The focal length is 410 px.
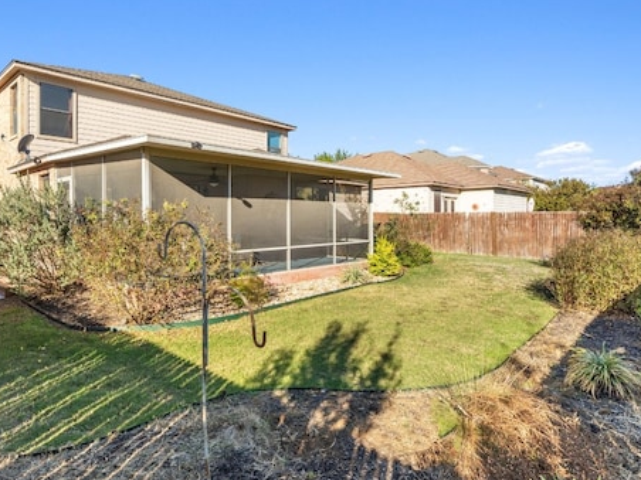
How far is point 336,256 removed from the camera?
1244 centimetres

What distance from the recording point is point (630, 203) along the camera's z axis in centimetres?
1309

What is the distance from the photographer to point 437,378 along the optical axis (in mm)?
4725

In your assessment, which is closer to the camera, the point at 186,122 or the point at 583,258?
the point at 583,258

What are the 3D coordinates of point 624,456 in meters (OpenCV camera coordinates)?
(2.25, 1.61, 3.25)

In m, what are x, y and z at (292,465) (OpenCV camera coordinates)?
(-0.20, 1.61, 2.99)

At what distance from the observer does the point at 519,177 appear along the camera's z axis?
35.5 meters

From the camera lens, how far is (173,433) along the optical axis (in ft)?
11.0

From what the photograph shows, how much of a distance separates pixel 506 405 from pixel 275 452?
2015mm

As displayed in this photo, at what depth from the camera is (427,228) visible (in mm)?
20608

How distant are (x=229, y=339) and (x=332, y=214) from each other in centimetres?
667

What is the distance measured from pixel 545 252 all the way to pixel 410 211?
662 cm

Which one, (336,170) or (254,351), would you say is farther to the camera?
(336,170)

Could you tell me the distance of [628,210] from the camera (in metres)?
13.5

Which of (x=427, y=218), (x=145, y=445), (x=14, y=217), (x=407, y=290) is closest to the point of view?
(x=145, y=445)

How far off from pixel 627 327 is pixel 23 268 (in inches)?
418

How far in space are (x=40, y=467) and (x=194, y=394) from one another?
147 centimetres

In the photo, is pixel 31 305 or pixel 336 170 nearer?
pixel 31 305

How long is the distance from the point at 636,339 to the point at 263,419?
18.9 ft

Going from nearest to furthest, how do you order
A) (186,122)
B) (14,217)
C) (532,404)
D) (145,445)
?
(145,445)
(532,404)
(14,217)
(186,122)

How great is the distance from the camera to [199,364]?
16.5 feet

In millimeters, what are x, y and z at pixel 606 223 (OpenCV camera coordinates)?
(9353, -575, 14111)

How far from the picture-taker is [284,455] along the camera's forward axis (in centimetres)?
311
